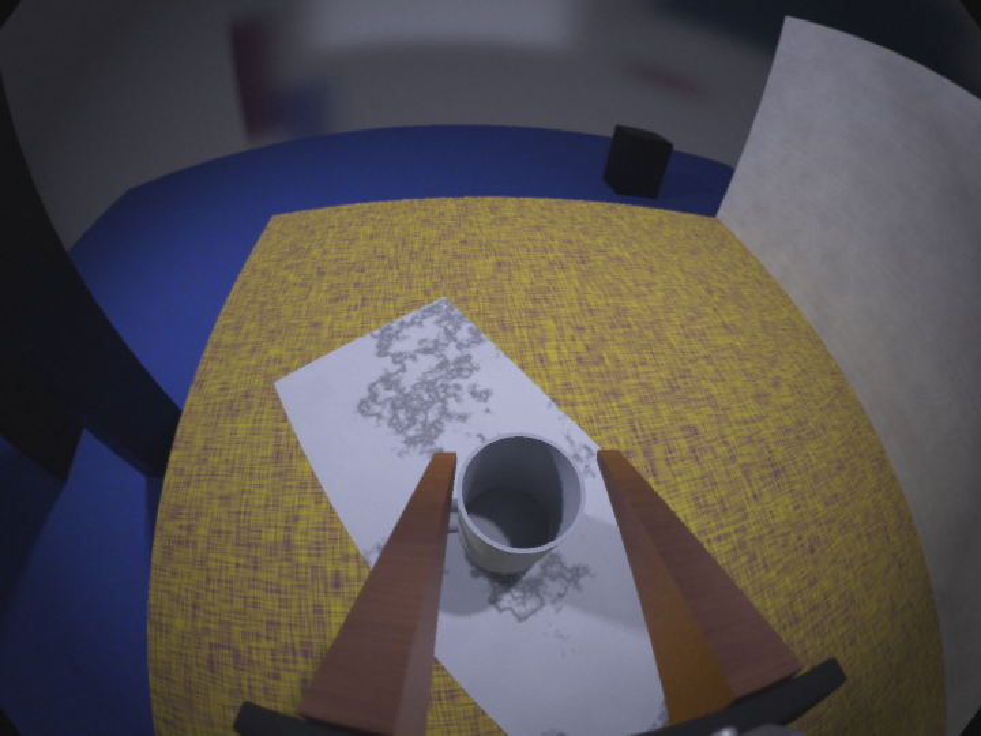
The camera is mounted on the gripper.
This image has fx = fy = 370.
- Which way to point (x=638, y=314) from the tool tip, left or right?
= right
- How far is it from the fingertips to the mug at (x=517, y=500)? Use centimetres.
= 21.3
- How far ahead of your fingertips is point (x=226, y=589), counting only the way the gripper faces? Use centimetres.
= 4.9
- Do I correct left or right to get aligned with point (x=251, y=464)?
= left
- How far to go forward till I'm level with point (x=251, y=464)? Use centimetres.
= 15.6
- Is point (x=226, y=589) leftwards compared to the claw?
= yes
